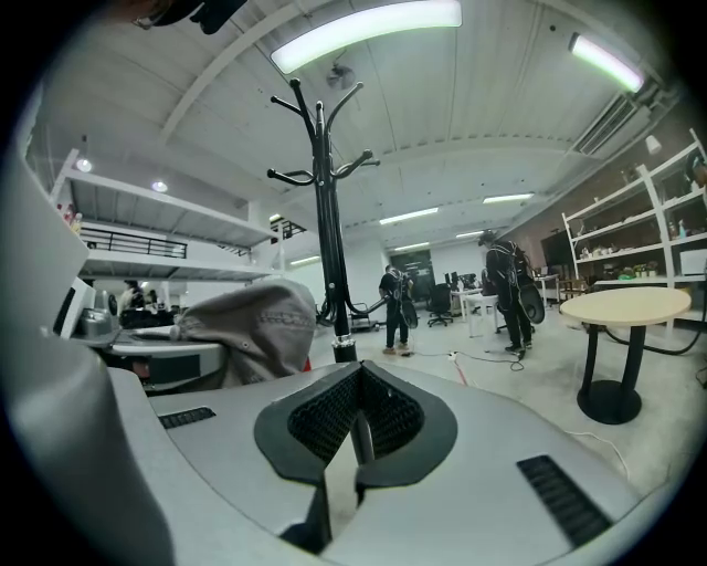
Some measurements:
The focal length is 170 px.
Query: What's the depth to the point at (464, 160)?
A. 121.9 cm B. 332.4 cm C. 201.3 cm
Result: C. 201.3 cm
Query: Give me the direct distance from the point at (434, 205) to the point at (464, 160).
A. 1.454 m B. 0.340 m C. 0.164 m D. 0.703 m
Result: A. 1.454 m
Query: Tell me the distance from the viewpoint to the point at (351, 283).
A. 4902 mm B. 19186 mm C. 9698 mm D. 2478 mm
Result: A. 4902 mm
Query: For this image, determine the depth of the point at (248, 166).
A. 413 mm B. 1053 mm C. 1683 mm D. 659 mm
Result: C. 1683 mm
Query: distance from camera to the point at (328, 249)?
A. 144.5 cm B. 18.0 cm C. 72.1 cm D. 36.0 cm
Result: D. 36.0 cm
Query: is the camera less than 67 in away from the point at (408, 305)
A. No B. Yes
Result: A. No
